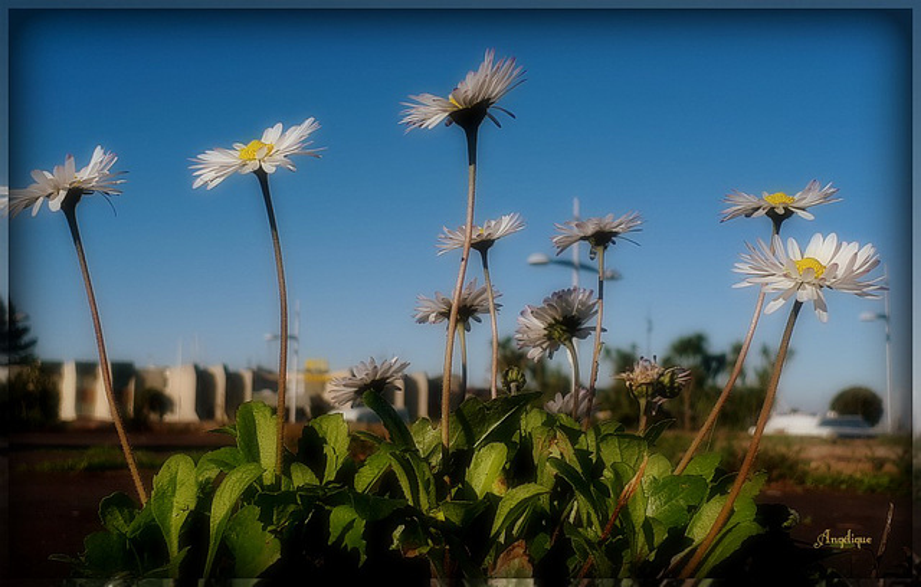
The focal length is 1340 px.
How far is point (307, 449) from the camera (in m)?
0.253
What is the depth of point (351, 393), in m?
0.274
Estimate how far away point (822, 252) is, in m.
0.227
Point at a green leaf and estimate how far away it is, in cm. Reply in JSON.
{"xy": [173, 499], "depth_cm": 23.1}
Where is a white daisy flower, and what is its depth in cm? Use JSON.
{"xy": [810, 271], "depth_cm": 21.8}
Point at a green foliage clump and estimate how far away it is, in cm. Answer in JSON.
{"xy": [433, 507], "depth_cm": 23.1}
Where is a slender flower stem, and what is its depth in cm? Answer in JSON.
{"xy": [459, 288], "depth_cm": 23.2}
